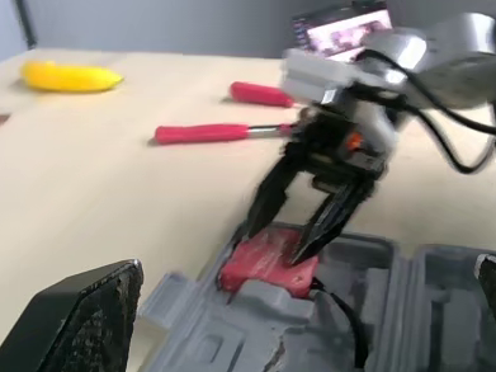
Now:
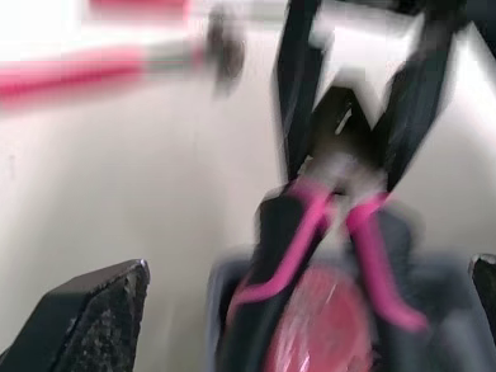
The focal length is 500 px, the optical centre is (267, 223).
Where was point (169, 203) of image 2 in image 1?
[233, 201]
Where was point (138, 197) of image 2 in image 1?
[216, 196]
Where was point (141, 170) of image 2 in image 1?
[224, 184]
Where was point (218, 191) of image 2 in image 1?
hidden
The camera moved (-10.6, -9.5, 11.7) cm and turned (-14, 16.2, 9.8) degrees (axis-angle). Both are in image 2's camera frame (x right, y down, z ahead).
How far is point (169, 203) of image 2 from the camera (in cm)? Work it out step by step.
In image 1: (233, 201)
Lens distortion: small
With the camera's turn undone = (233, 201) rotated by (14, -16.2, -9.8) degrees = (64, 89)
Parallax in y = 89 − 203 = -114 px
Pixels from centre = 89 − 223 = -134 px
Depth = (focal length × move down − pixels from centre × move ahead) ÷ parallax = (500 × (-9.5) − (-134) × 11.7) ÷ (-114) = (-4750 − (-1567.8)) ÷ (-114) = -3182.2 ÷ (-114) = 27.9 cm
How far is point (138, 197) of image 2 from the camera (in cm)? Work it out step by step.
In image 1: (216, 196)
Lens distortion: small
With the camera's turn undone = (216, 196) rotated by (14, -16.2, -9.8) degrees = (43, 86)
Parallax in y = 86 − 197 = -111 px
Pixels from centre = 86 − 223 = -137 px
Depth = (focal length × move down − pixels from centre × move ahead) ÷ parallax = (500 × (-9.5) − (-137) × 11.7) ÷ (-111) = (-4750 − (-1602.9)) ÷ (-111) = -3147.1 ÷ (-111) = 28.4 cm
